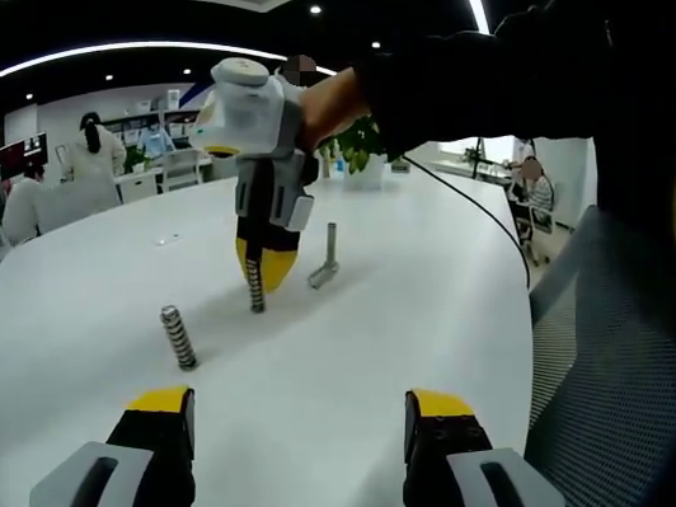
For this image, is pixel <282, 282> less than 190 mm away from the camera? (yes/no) no
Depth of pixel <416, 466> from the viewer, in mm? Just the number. 69
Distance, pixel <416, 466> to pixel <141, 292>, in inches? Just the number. 13.5
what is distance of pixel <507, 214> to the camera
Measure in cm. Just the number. 78.5
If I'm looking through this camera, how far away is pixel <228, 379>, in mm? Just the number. 177
